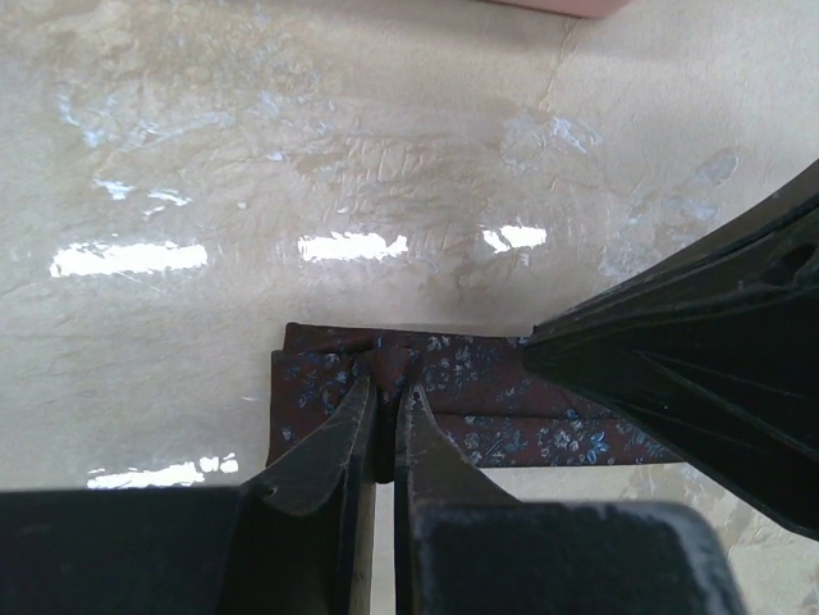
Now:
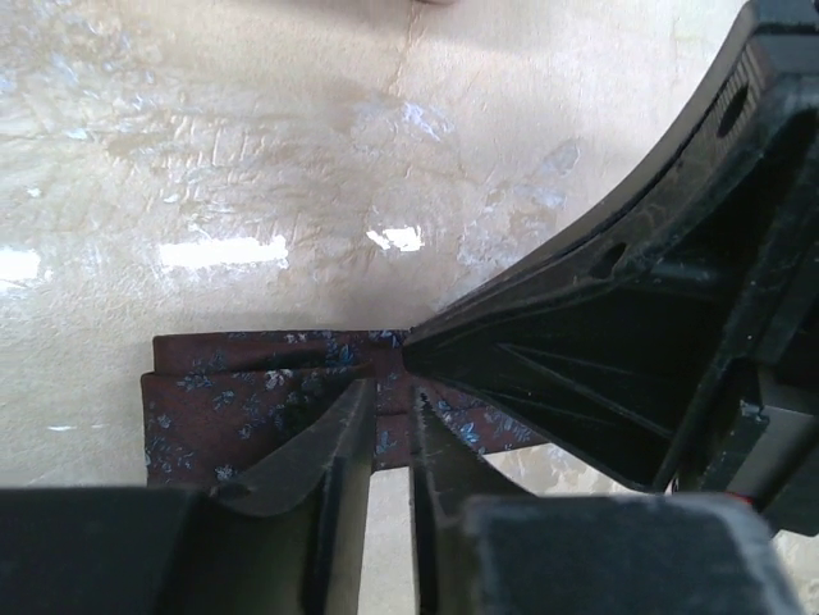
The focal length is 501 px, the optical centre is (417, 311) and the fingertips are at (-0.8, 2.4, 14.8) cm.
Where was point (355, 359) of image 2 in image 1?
[491, 362]
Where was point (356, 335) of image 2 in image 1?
[496, 340]
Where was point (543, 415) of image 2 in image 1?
[680, 433]
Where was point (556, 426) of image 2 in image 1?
[695, 445]
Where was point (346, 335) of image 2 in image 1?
[486, 340]
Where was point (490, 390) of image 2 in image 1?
[620, 399]
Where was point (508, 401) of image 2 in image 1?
[640, 414]
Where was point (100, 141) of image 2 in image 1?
[291, 162]
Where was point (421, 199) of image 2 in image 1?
[565, 211]
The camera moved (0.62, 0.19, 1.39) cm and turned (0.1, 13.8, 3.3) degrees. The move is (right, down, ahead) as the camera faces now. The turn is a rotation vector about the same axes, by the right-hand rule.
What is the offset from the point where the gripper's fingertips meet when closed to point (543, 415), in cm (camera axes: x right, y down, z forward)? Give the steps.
In image 1: (680, 433)
Lens distortion: small
Corrected for the turn = (680, 433) rotated by (-0.1, -13.8, -3.3) degrees = (547, 412)
Shift in x = 547 − 543 = 4 px, too small to triangulate
Depth ≈ 14.1 cm
Right of the camera = (x − centre x) × depth / focal length = (543 − 417) × 14.1 / 501 = 3.5 cm
Down from the camera = (y − centre y) × depth / focal length = (415 − 311) × 14.1 / 501 = 2.9 cm
Offset = (right, down, depth) − fingertips = (3.5, 2.9, 14.1) − (-0.8, 2.4, 14.8) = (4.3, 0.5, -0.7) cm
Between the fingers? maybe
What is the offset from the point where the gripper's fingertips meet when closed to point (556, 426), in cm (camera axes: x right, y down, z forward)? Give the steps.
In image 1: (695, 445)
Lens distortion: small
Corrected for the turn = (695, 445) rotated by (-0.1, -13.8, -3.3) degrees = (560, 422)
Shift in x = 560 − 556 = 4 px, too small to triangulate
Depth ≈ 13.8 cm
Right of the camera = (x − centre x) × depth / focal length = (556 − 417) × 13.8 / 501 = 3.8 cm
Down from the camera = (y − centre y) × depth / focal length = (426 − 311) × 13.8 / 501 = 3.2 cm
Offset = (right, down, depth) − fingertips = (3.8, 3.2, 13.8) − (-0.8, 2.4, 14.8) = (4.6, 0.8, -1.0) cm
Between the fingers? maybe
